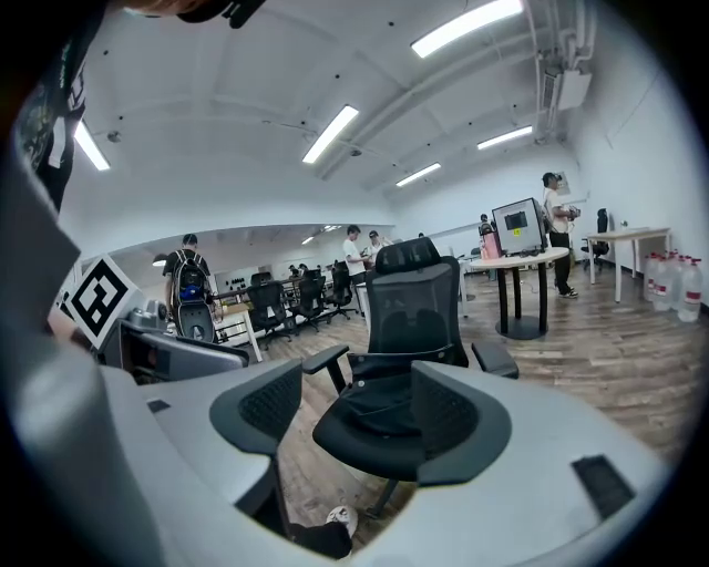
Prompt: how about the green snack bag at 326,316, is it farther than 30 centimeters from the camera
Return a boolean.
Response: I can't answer that: there isn't a green snack bag in the photo.

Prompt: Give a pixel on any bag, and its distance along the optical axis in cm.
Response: 382,422, 38 centimeters

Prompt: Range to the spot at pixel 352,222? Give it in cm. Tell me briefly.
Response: The spot at pixel 352,222 sits about 456 centimeters away.

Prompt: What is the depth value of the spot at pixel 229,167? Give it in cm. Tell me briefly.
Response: I'd say 257 centimeters.

